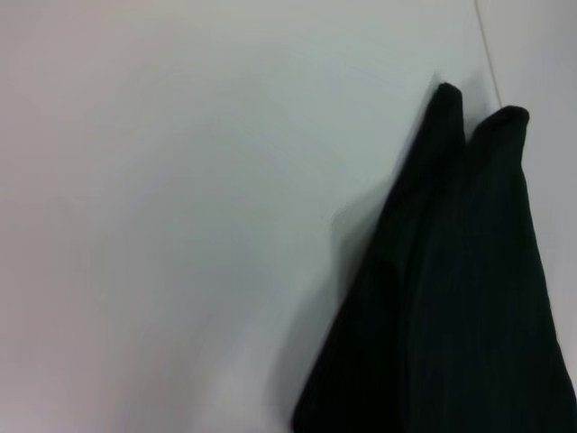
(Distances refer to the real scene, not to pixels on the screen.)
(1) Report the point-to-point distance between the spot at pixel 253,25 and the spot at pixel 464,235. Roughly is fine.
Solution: roughly 155 mm
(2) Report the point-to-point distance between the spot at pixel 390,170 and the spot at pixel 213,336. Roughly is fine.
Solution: roughly 117 mm
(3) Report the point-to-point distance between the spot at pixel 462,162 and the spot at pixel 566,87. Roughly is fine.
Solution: roughly 296 mm
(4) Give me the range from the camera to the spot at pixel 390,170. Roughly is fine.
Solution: Estimated at 234 mm.
